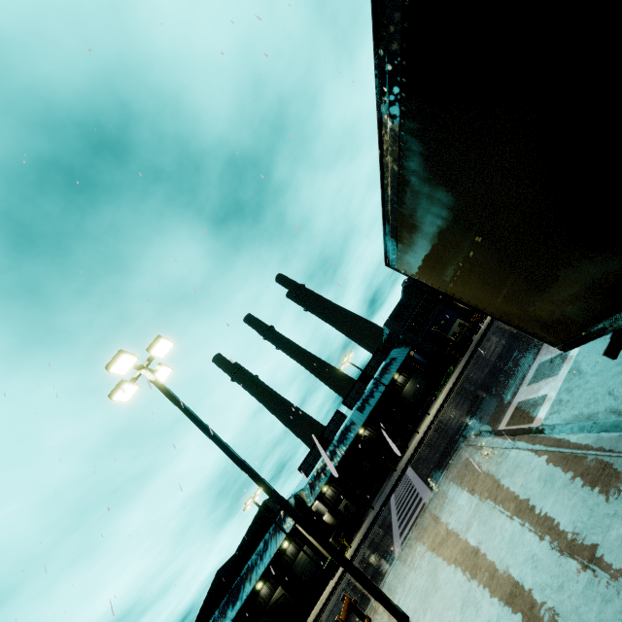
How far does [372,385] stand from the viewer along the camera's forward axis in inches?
1815

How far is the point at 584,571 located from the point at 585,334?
2.50m

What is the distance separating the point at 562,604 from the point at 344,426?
44509 mm

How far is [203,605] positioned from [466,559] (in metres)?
45.2

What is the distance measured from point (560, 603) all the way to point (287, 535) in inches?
1244

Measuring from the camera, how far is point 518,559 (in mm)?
4355

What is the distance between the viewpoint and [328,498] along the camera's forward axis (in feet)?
140

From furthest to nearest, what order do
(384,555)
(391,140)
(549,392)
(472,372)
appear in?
(472,372) > (384,555) > (549,392) > (391,140)

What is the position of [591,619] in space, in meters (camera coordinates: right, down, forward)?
(2.57, 2.83, 2.85)

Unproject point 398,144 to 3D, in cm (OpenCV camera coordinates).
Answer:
(84, -159, 297)

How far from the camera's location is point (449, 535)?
23.9ft

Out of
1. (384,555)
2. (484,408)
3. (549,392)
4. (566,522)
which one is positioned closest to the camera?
(566,522)

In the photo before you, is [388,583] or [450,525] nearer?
[450,525]

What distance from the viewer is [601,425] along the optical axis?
473 cm

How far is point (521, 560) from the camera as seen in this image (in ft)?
14.1

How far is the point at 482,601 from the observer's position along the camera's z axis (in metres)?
4.59

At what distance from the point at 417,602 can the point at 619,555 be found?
5643 mm

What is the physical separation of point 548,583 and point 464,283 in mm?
3668

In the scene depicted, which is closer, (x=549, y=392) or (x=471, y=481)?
(x=549, y=392)

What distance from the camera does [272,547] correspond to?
33.0m

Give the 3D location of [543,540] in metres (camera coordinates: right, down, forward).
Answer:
(3.06, 3.02, 4.08)

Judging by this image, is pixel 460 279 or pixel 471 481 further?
pixel 471 481

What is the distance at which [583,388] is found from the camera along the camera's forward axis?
6031mm
